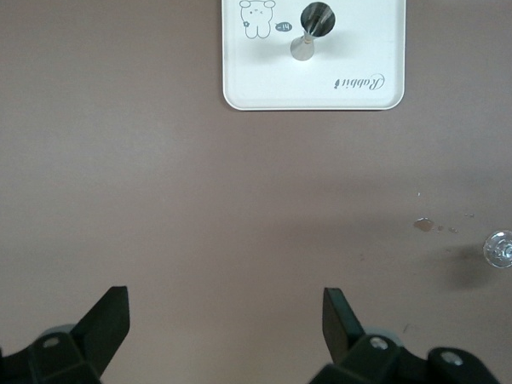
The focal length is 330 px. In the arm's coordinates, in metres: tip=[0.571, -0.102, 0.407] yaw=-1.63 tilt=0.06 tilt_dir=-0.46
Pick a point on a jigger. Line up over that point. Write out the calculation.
Jigger: pixel (318, 18)
Where the gripper would land: (235, 211)
Gap right in the image ≈ 0.118 m
Gap up in the image ≈ 0.272 m
Image right, in the arm's axes = (cos(yaw), sin(yaw)) = (cos(-1.63), sin(-1.63)) = (-0.059, -0.998)
Image up, in the arm's axes = (-sin(yaw), cos(yaw)) = (0.998, -0.059)
Move = gap right × image right + gap up × image up = 0.118 × (-0.059, -0.998) + 0.272 × (0.998, -0.059) = (0.264, -0.134) m
New position = tip + move = (0.571, -0.102) + (0.264, -0.134) = (0.835, -0.236) m
Length of the move = √(0.264² + (-0.134)²) = 0.296 m
Lined up before the move (within 0.02 m)? 0.296 ≥ 0.02, so no
